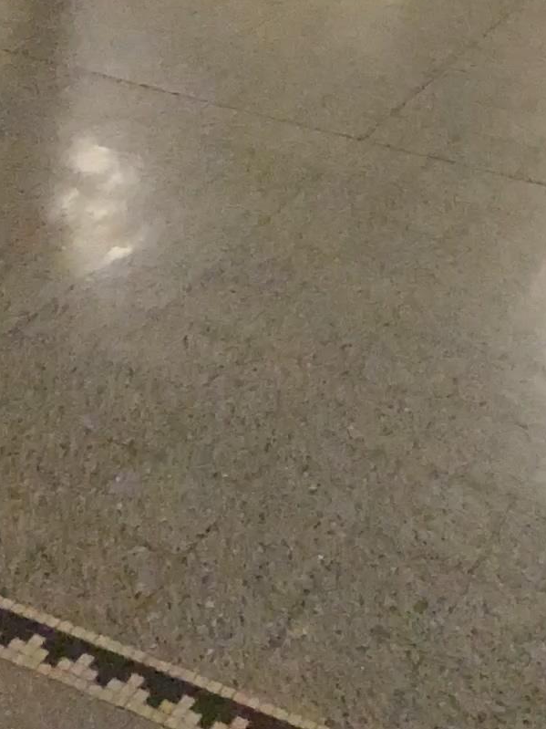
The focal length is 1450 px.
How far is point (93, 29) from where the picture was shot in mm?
4123

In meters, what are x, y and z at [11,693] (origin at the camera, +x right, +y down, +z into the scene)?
(-0.35, 0.44, 1.98)

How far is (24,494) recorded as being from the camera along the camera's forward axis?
2.33 meters

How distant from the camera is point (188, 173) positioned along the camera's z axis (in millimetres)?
3371

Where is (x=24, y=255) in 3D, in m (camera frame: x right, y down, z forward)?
(-0.51, -0.22, 3.00)

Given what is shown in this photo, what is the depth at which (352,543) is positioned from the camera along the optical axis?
228 centimetres

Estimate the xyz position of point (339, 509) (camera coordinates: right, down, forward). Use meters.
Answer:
(0.11, 0.23, 2.35)

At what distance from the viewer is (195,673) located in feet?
6.65

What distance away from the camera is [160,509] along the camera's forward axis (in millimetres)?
2325

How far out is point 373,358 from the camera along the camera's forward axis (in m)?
2.73

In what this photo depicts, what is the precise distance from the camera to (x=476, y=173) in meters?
3.45

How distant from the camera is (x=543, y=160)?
3528 millimetres
